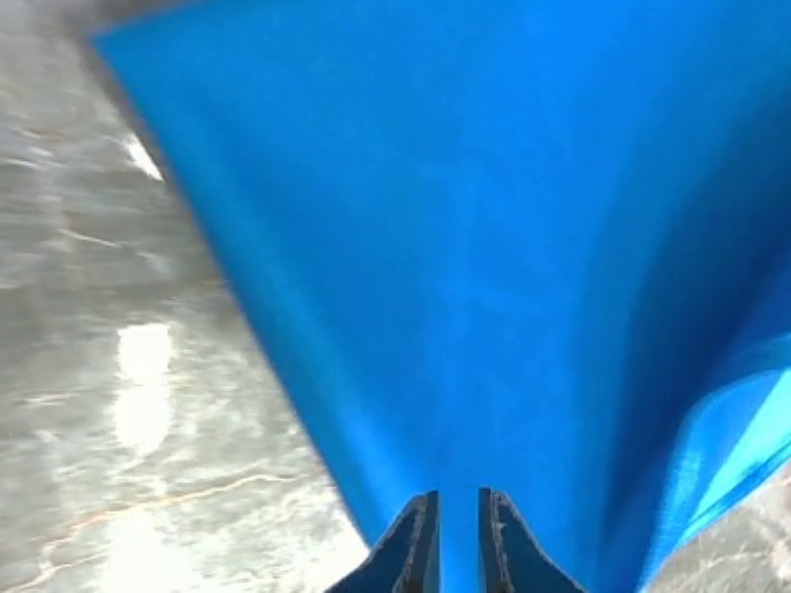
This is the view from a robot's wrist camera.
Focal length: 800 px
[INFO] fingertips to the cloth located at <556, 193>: 9.0 cm
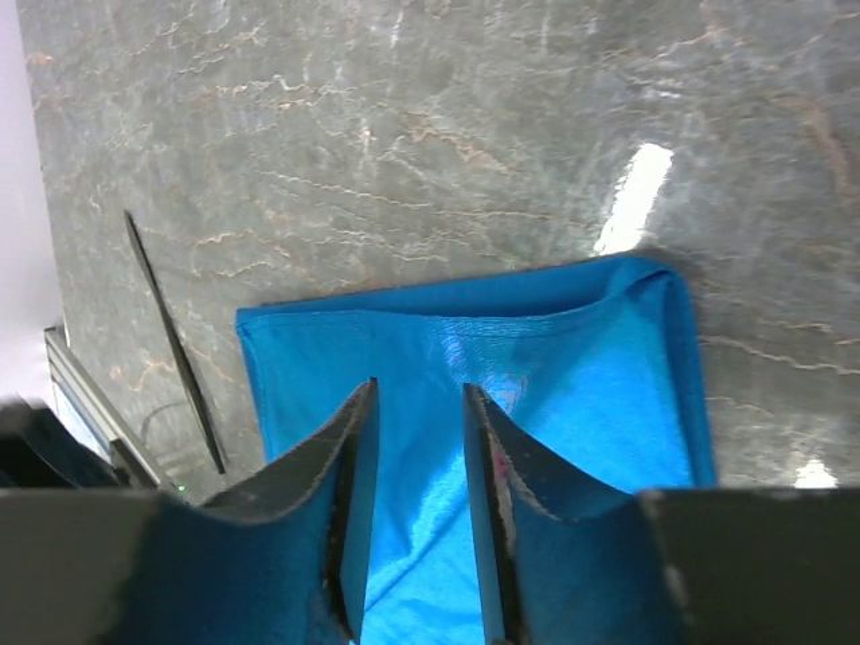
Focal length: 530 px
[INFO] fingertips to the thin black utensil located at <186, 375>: 30.5 cm
